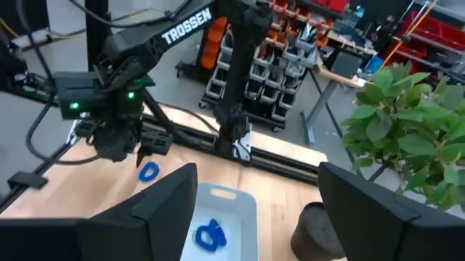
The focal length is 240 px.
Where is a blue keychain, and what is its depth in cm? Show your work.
Pixel: (152, 167)
Opposite edges: (141, 180), (157, 164)
Apparent span = √((157 − 141)² + (180 − 164)²) = 23 px
Physical span ≈ 5.5 cm
Distance = focal length × physical span ÷ apparent span = 240 × 5.5 ÷ 23 = 57.4 cm
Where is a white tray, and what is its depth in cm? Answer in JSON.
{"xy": [225, 204], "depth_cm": 53.3}
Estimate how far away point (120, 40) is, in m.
0.371
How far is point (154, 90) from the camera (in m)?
2.347
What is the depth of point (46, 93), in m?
0.648
